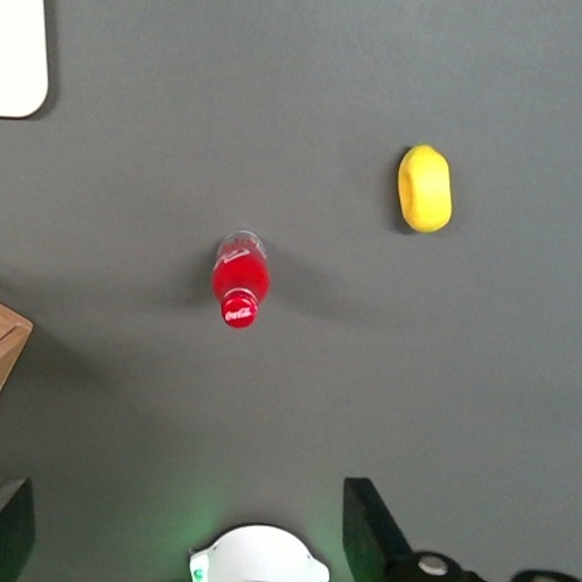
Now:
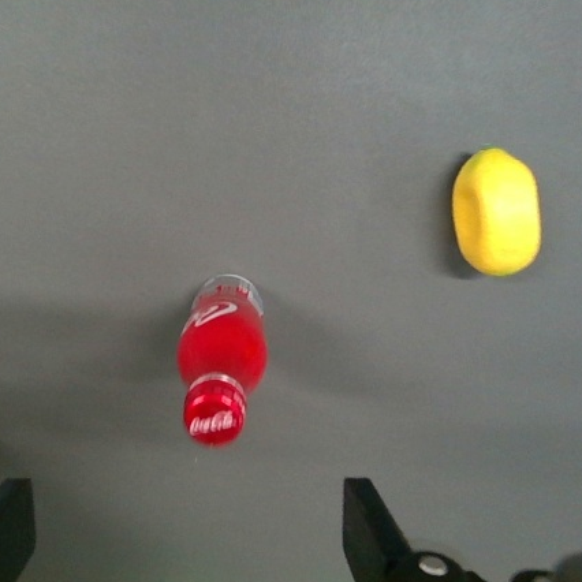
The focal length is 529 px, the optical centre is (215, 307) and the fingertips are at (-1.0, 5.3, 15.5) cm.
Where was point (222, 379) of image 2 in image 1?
[243, 290]
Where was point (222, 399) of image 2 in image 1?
[243, 300]
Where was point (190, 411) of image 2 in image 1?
[225, 308]
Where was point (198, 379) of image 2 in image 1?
[228, 291]
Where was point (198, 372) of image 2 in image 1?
[228, 287]
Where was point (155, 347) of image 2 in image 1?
[190, 282]
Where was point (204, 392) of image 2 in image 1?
[232, 297]
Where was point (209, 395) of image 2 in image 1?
[236, 298]
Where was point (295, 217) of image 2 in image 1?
[289, 191]
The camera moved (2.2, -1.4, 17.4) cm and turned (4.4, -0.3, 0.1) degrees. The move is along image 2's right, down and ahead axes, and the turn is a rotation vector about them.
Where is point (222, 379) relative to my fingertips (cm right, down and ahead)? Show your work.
Match in image 1: (243, 290)
Lens distortion: small
Corrected for the turn = (243, 290) rotated by (-4.4, 0.3, -0.1) degrees = (246, 331)
Shift in y = 331 − 379 = -48 px
Pixels from centre = 331 − 307 = 24 px
Depth = (focal length × move down − pixels from centre × move ahead) / shift = (529 × (-1.4) − 24 × 17.4) / (-48) = (-740.6 − 417.6) / (-48) = -1158.2 / (-48) = 24.1 cm
Right of the camera = (x − centre x) × depth / focal length = (222 − 215) × 24.1 / 529 = 0.3 cm
Down from the camera = (y − centre y) × depth / focal length = (379 − 307) × 24.1 / 529 = 3.3 cm
Offset = (right, down, depth) − fingertips = (0.3, 3.3, 24.1) − (-1.0, 5.3, 15.5) = (1.3, -2.0, 8.6) cm
Between the fingers? no
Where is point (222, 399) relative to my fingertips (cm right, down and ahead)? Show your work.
Match in image 1: (243, 300)
Lens distortion: small
Corrected for the turn = (243, 300) rotated by (-4.4, 0.3, -0.1) degrees = (246, 341)
Shift in y = 341 − 399 = -58 px
Pixels from centre = 341 − 307 = 34 px
Depth = (focal length × move down − pixels from centre × move ahead) / shift = (529 × (-1.4) − 34 × 17.4) / (-58) = (-740.6 − 591.6) / (-58) = -1332.2 / (-58) = 23.0 cm
Right of the camera = (x − centre x) × depth / focal length = (222 − 215) × 23.0 / 529 = 0.3 cm
Down from the camera = (y − centre y) × depth / focal length = (399 − 307) × 23.0 / 529 = 4.0 cm
Offset = (right, down, depth) − fingertips = (0.3, 4.0, 23.0) − (-1.0, 5.3, 15.5) = (1.3, -1.3, 7.5) cm
Between the fingers? no
